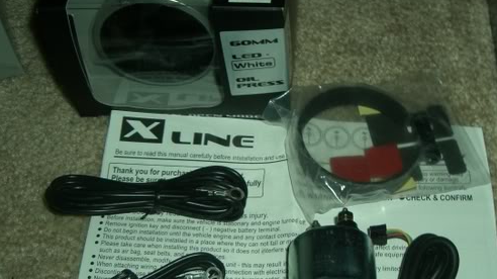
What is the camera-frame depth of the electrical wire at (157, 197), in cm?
36.9
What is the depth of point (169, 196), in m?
0.362
